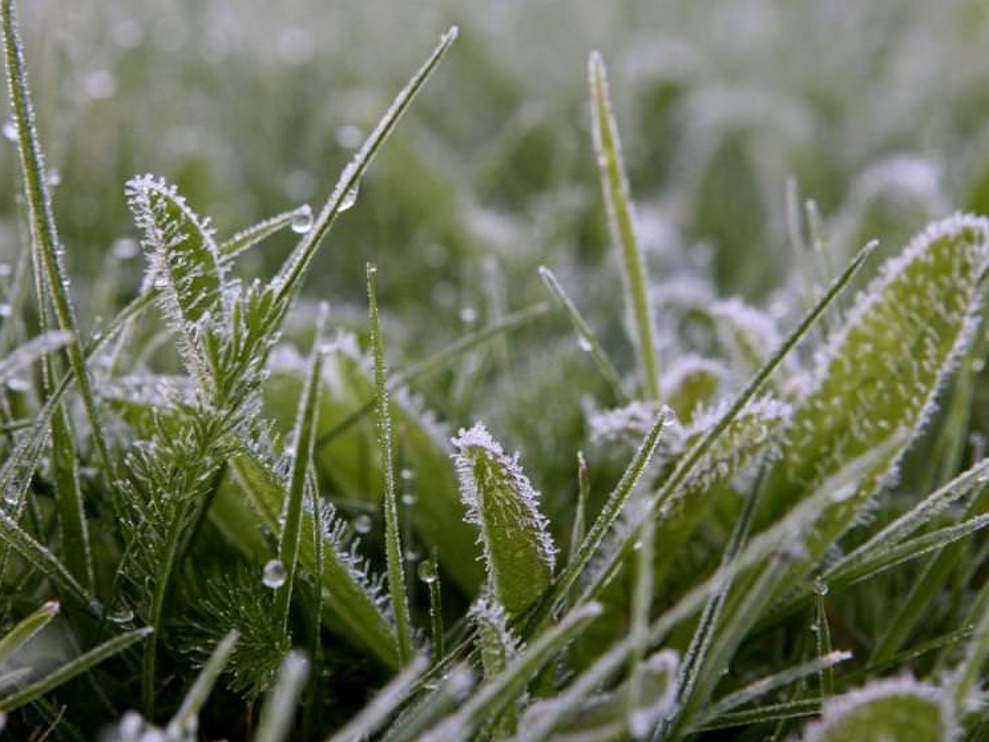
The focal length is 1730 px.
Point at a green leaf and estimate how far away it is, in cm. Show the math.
Location: (624, 222)
Edge pixels: (592, 55), (656, 398)
Span in the image = √((656 − 592)² + (398 − 55)²) = 349 px
Physical span ≈ 4.4 cm
Distance from the camera = focal length × physical span / span in the image = 1730 × 4.4 / 349 = 21.8 cm
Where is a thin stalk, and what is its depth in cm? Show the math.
Location: (390, 475)
Edge pixels: (370, 267), (406, 662)
Span in the image = √((406 − 370)² + (662 − 267)²) = 397 px
Physical span ≈ 4.0 cm
Distance from the camera = focal length × physical span / span in the image = 1730 × 4.0 / 397 = 17.4 cm
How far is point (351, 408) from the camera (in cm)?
21.7
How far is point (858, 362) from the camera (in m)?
0.203
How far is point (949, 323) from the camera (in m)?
0.198
